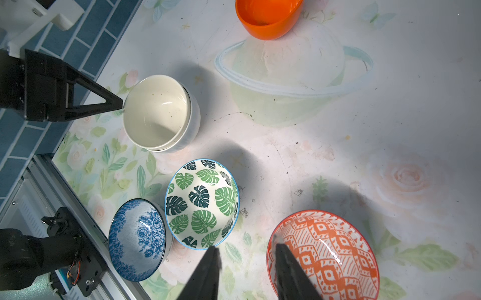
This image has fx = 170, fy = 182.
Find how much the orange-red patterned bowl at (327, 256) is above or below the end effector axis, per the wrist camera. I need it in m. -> 0.131 meters down
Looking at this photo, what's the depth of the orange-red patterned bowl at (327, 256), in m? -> 0.230 meters
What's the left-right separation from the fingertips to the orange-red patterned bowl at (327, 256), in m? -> 0.115 meters right
